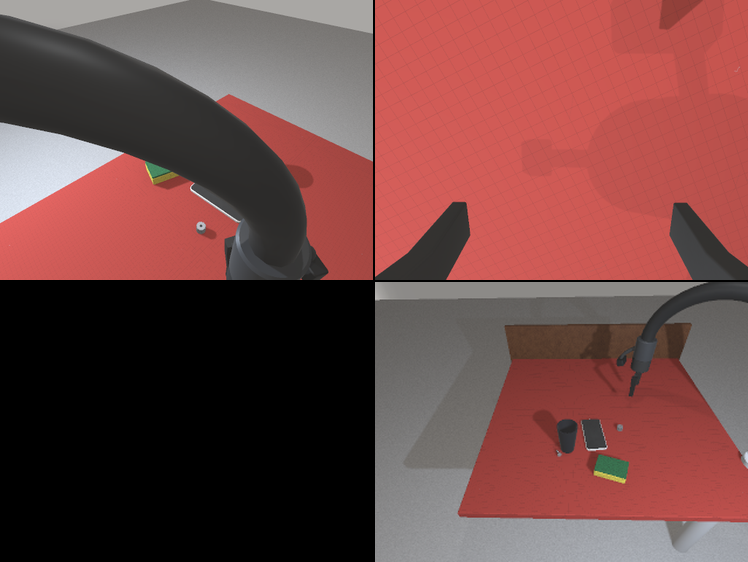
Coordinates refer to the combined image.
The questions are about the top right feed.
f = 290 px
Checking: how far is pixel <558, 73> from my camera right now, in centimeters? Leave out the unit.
17.2
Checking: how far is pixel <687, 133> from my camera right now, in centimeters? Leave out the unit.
17.9
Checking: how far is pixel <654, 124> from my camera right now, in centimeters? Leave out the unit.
17.8
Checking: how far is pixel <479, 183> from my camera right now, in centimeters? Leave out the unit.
19.7
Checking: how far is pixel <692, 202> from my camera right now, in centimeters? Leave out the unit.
19.3
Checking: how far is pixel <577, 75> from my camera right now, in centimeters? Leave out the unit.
17.2
